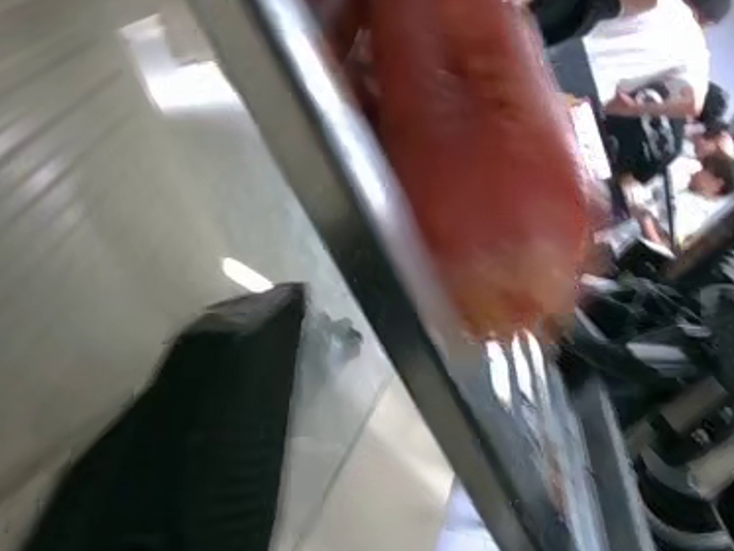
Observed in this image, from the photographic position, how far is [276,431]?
91 mm

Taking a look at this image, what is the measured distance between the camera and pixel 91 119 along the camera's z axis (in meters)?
0.194

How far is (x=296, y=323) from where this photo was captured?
3.79 inches

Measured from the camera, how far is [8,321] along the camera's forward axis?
15.5cm

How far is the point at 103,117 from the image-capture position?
0.650ft
